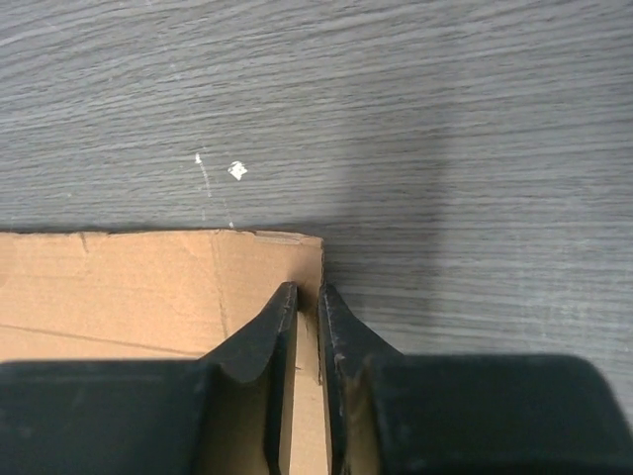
Looking at this frame, should the TCP go left to align with the cardboard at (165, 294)?

Yes.

Estimate the distance from the camera to the cardboard. Answer in meters. Roughly is fine. Just the number.

0.18

